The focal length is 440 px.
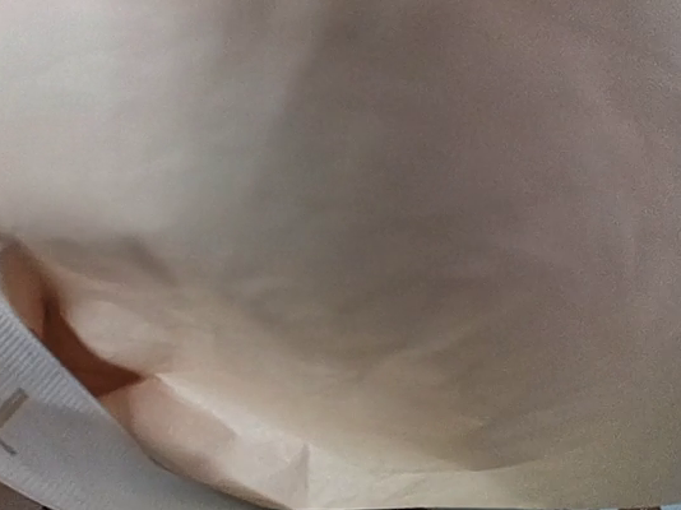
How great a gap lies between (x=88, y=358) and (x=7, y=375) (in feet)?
0.051

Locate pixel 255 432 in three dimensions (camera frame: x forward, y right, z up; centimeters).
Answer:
(6.8, -1.4, -3.0)

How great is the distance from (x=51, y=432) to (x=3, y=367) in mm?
14

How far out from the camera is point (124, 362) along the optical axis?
0.219 feet

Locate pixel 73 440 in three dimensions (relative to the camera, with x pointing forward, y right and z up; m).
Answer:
(0.060, -0.046, -0.032)

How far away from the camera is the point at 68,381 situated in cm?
6.1

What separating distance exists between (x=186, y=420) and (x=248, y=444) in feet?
0.037

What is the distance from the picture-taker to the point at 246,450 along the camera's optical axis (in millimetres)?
67

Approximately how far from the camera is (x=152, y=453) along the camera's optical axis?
6.5 cm

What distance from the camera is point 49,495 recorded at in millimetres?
56

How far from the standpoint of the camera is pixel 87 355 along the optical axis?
0.215ft

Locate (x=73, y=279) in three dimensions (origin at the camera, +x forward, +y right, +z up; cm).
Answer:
(6.1, -4.3, -0.4)

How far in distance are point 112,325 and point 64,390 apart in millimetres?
15

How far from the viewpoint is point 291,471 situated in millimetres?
68

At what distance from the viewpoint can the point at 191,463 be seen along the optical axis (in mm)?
66

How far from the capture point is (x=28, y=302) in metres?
0.061

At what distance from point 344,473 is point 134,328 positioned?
0.043 meters
